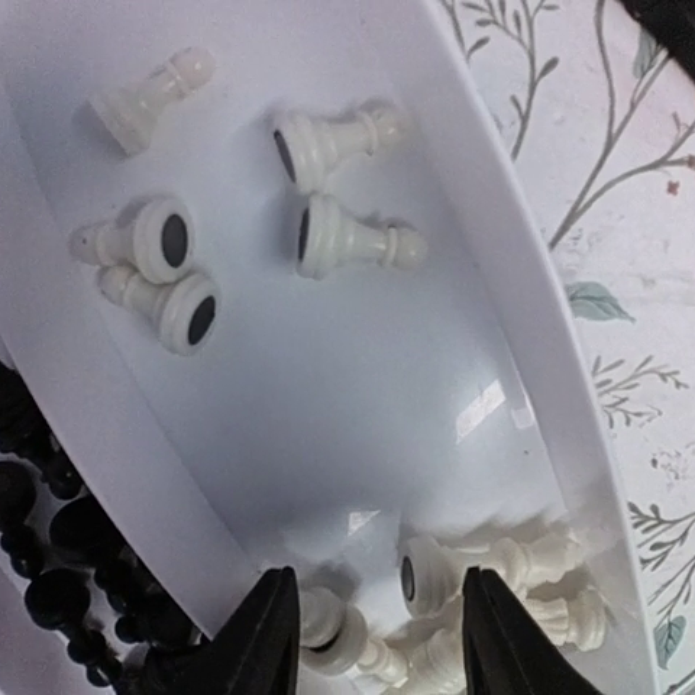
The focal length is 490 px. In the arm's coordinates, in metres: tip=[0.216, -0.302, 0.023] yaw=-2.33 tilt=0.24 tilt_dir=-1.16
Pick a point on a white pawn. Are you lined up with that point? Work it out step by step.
White pawn: at (131, 109)
Spot straight below the gripper: (374, 540)
Gap right in the image ≈ -0.046 m
Gap up in the image ≈ 0.098 m
Image right, in the arm's axes = (cos(yaw), sin(yaw)) = (cos(-2.33), sin(-2.33)) = (-0.688, -0.725)
Image up, in the arm's axes = (-sin(yaw), cos(yaw)) = (0.725, -0.688)
Move = gap right × image right + gap up × image up = -0.046 × (-0.688, -0.725) + 0.098 × (0.725, -0.688) = (0.103, -0.034) m
New position = tip + move = (0.216, -0.302) + (0.103, -0.034) = (0.319, -0.336) m
Distance to move = √(0.103² + (-0.034)²) = 0.108 m
Lined up (within 0.02 m)? 0.108 ≥ 0.02, so no
